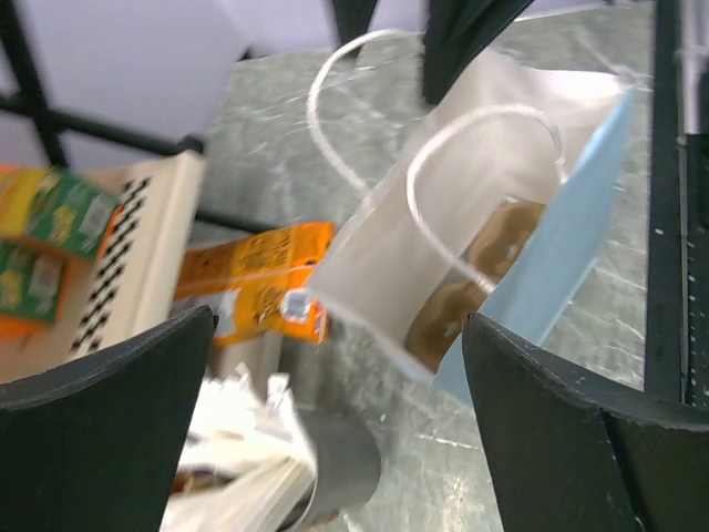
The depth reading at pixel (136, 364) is 3.9 inches.
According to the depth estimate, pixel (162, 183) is 17.4 inches from the camera.
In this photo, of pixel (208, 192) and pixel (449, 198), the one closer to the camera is pixel (449, 198).
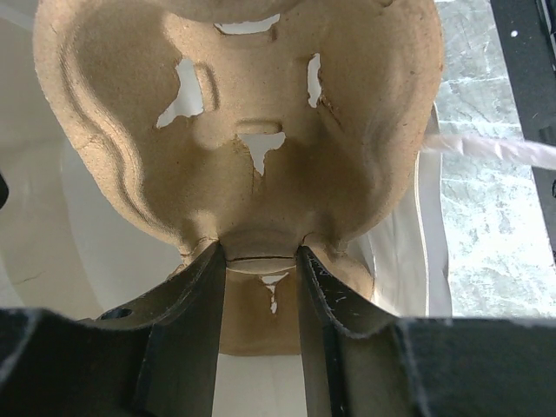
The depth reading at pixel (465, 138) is 11.7 inches.
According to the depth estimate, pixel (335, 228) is 5.4 inches from the camera.
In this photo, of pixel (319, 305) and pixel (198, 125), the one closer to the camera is pixel (319, 305).
